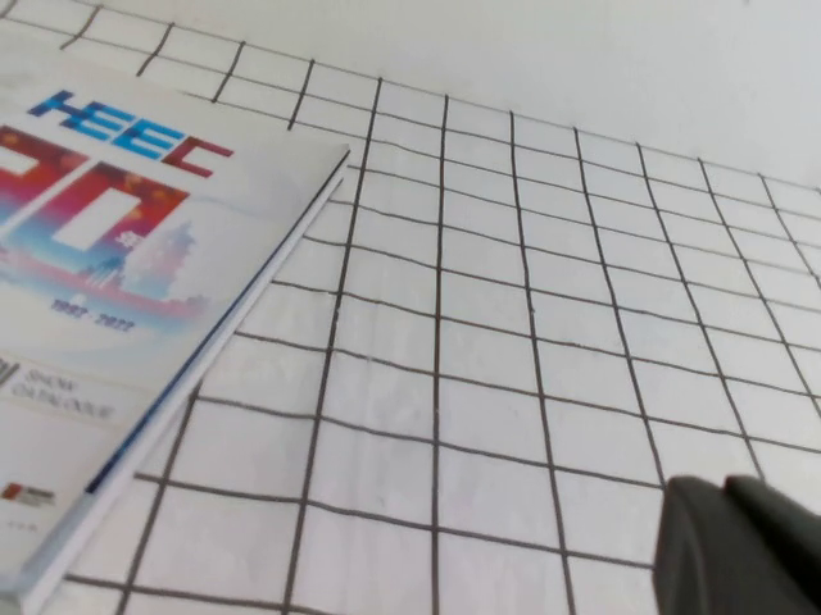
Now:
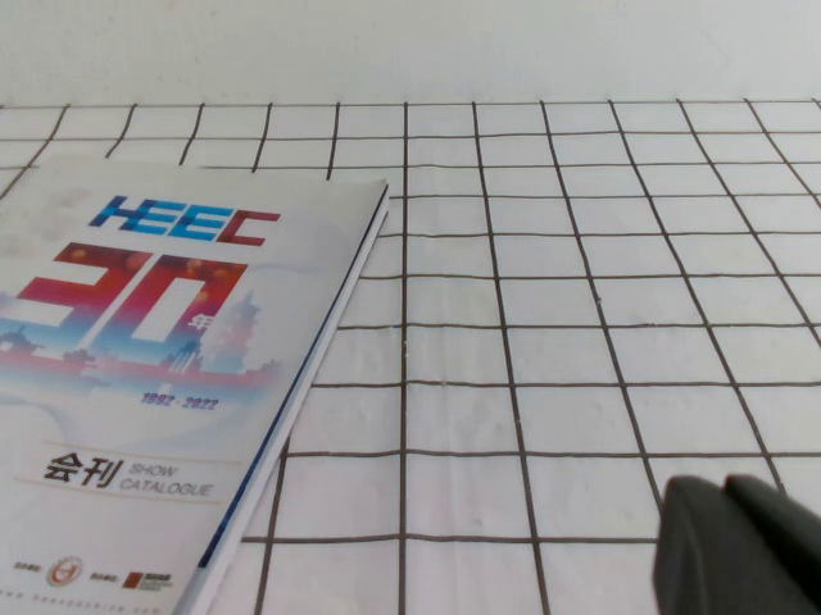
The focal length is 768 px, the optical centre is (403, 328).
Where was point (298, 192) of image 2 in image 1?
[256, 136]
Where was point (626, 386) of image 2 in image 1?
[545, 398]
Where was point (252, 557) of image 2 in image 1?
[142, 495]
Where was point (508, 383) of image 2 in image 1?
[433, 372]
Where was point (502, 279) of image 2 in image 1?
[444, 271]
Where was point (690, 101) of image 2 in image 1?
[648, 148]
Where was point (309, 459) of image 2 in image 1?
[219, 406]
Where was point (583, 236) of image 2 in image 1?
[527, 248]
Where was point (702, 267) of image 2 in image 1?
[632, 302]
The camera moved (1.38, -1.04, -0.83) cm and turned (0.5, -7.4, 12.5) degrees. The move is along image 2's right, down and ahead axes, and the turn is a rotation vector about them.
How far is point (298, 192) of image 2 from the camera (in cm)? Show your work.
Same point in image 1: (256, 136)
Lens distortion: small
With the camera's turn undone = (256, 136) rotated by (-0.5, 7.4, -12.5) degrees = (320, 172)
Disparity in x = 320 - 298 = 22 px
Pixels from centre = 320 - 403 = -83 px
Depth = (focal length * move right - pixels from centre * move ahead) / disparity = (768 * 1.38 - (-83) * (-0.83)) / 22 = (1059.84 - 68.89) / 22 = 990.95 / 22 = 45.0 cm
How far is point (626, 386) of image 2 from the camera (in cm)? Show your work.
Same point in image 1: (545, 398)
Lens distortion: small
With the camera's turn undone = (545, 398) rotated by (-0.5, 7.4, -12.5) degrees = (663, 363)
Disparity in x = 663 - 626 = 37 px
Pixels from centre = 663 - 403 = 260 px
Depth = (focal length * move right - pixels from centre * move ahead) / disparity = (768 * 1.38 - 260 * (-0.83)) / 37 = (1059.84 - (-215.8)) / 37 = 1275.64 / 37 = 34.5 cm
